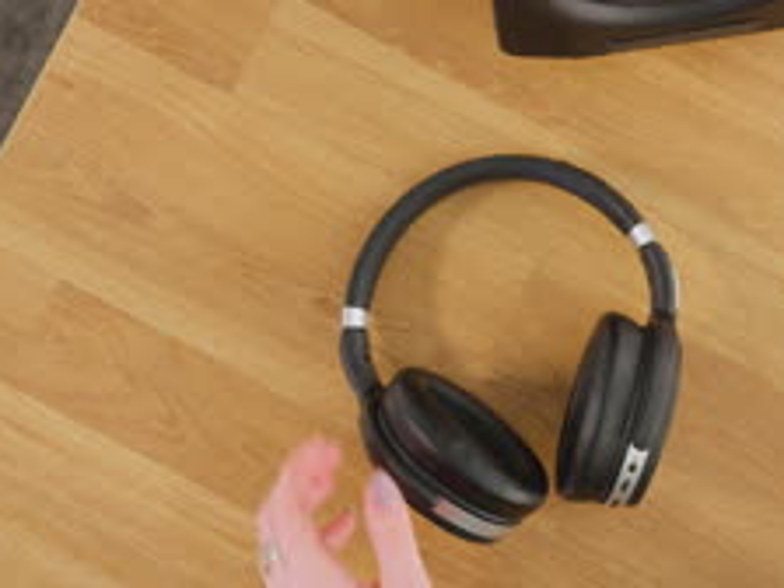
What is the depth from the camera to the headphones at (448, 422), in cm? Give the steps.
Opposite edges: (489, 154), (489, 544)
True span across the view: about 21.2 cm
Span in pixels = 544 - 154 = 390 px
Focal length: about 1360 px
Distance = focal length * true span / span in pixels = 1360 * 21.2 / 390 = 73.9 cm
